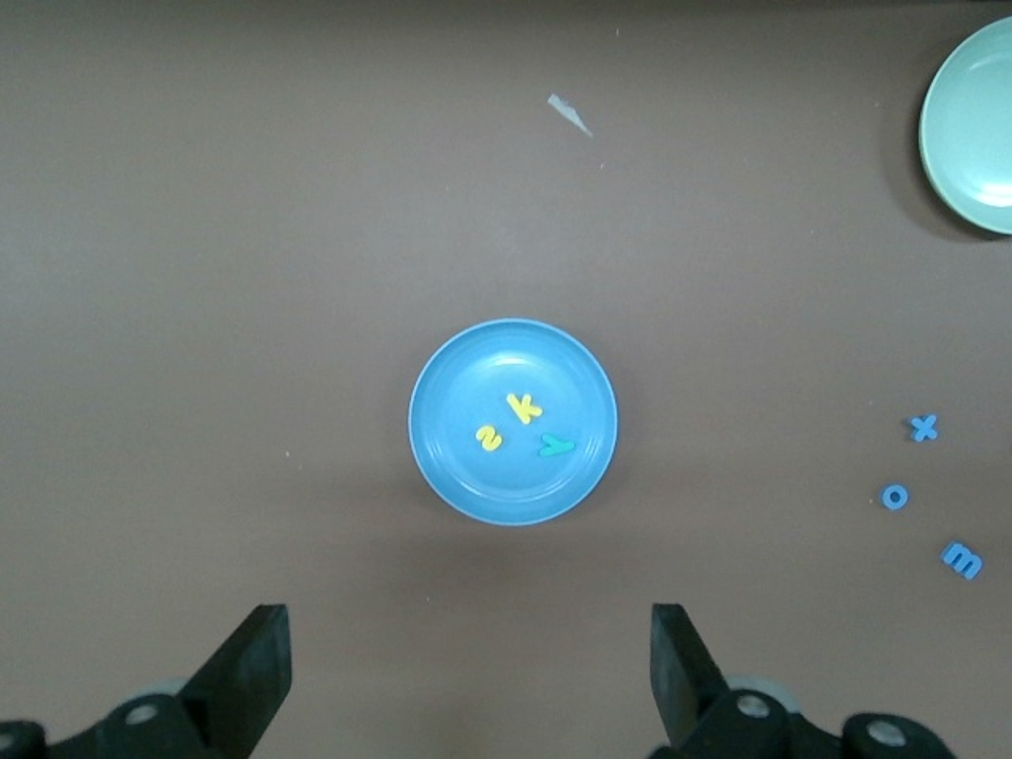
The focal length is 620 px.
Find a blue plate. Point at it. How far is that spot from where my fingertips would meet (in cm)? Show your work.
Where the fingertips would meet: pixel (472, 618), depth: about 16.4 cm
Blue plate: pixel (514, 411), depth: about 59.6 cm
Ahead = object depth - fingertip depth = 59.6 - 16.4 = 43.2 cm
Right of the fingertips: about 1.4 cm
Down from the fingertips: about -3.7 cm
Total distance = sqrt(ahead^2 + right^2 + down^2) = sqrt(43.2^2 + 1.4^2 + (-3.7)^2) = 43.4 cm
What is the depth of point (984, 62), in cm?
57.3
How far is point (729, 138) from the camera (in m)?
0.586
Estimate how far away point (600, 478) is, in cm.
58.2
